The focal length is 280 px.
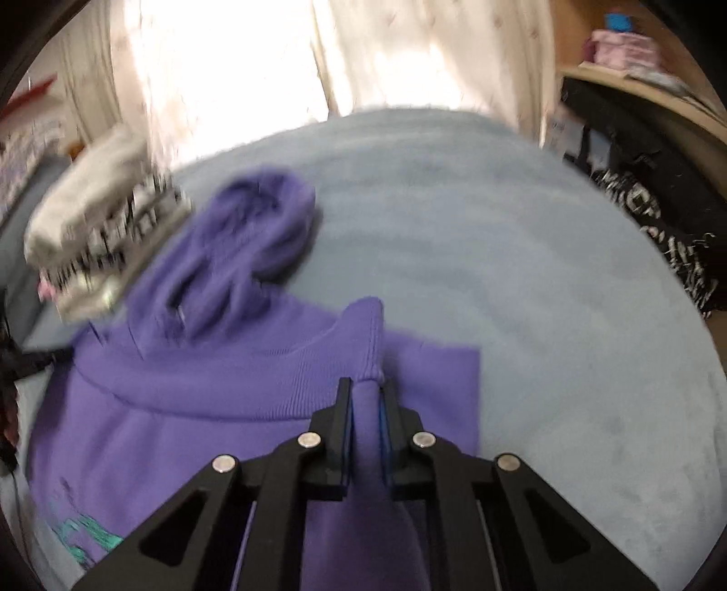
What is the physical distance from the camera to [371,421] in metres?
0.09

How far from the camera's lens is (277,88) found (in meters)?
0.82

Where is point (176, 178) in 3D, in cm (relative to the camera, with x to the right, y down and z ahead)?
(-71.4, -50.5, 78.4)

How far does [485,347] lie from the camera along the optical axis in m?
0.18

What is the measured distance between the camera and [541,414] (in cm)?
14.2

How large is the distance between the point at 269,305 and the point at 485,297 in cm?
17.8

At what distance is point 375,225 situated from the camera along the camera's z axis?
12.12 inches

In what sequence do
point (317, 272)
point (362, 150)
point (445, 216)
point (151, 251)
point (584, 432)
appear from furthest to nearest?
point (362, 150) > point (151, 251) > point (445, 216) > point (317, 272) > point (584, 432)

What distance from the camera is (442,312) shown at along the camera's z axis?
0.685 feet

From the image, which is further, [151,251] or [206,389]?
[151,251]

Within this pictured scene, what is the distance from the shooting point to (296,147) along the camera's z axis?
609 mm

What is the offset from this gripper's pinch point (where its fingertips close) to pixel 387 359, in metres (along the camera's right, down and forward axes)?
(0.014, -0.006, 0.049)

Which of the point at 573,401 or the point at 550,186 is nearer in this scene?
the point at 573,401

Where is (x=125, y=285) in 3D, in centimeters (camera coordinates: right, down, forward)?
(-40.1, -4.4, 33.7)

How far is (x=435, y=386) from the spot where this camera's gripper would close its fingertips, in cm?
5.0

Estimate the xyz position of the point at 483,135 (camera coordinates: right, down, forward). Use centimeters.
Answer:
(27.6, -40.6, 50.4)

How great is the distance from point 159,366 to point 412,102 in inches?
45.32

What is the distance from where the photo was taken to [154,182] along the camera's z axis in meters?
0.35

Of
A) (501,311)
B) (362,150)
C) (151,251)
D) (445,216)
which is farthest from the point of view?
(362,150)

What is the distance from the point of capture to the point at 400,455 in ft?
0.22

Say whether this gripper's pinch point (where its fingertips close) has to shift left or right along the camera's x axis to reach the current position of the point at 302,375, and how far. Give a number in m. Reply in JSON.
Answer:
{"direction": "left", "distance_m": 0.039}

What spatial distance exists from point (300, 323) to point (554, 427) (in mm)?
193

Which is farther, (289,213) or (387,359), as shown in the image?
(289,213)

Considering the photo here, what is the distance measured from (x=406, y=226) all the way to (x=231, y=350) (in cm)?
21.9

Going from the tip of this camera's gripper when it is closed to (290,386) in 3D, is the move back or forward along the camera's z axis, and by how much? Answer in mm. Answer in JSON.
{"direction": "forward", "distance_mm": 31}

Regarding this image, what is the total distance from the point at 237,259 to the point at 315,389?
0.17 meters

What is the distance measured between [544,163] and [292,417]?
564 mm
